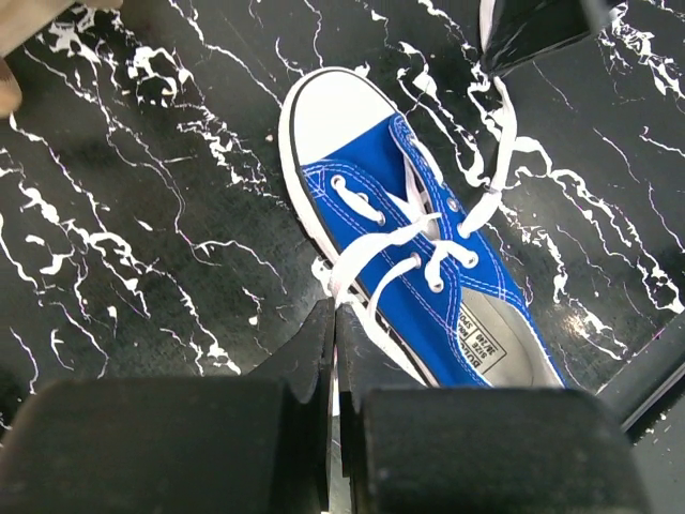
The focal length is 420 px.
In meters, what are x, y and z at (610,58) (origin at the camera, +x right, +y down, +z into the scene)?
(0.210, -0.160, 0.326)

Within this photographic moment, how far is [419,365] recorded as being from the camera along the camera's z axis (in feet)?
0.89

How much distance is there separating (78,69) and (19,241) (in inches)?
4.81

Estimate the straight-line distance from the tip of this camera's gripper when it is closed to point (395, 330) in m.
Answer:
0.12

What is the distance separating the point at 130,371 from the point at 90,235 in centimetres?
9.2

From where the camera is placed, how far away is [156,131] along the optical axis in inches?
11.11

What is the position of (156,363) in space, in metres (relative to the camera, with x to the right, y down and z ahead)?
(-0.121, 0.066, 0.268)

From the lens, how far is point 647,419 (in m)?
0.30

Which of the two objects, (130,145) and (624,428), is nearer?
(130,145)

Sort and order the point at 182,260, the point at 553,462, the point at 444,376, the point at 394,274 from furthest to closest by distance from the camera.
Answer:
the point at 182,260 > the point at 444,376 > the point at 394,274 > the point at 553,462

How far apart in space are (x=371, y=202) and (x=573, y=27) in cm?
13.6

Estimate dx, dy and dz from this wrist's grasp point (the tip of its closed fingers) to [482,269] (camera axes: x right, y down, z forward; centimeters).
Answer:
(7.7, -1.5, 7.8)

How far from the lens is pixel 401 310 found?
252 millimetres

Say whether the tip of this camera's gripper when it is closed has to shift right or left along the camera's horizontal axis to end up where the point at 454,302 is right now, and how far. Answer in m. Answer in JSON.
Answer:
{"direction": "right", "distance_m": 0.060}

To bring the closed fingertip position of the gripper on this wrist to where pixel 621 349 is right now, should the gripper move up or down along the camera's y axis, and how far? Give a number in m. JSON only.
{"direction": "down", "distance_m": 0.046}

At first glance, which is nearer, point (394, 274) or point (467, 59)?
point (394, 274)

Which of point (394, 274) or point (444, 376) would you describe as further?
point (444, 376)

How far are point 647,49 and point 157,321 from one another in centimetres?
42.3

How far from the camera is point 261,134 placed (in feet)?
0.95

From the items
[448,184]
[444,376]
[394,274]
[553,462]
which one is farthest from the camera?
[448,184]

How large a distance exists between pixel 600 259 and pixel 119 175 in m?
0.35

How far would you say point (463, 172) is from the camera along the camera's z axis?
0.30 m

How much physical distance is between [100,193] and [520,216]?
29.3 cm

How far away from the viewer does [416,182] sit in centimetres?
24.4

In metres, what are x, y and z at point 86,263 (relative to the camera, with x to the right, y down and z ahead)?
(-0.168, 0.002, 0.269)

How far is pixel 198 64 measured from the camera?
0.29m

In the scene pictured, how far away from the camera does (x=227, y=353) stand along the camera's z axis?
0.27 m
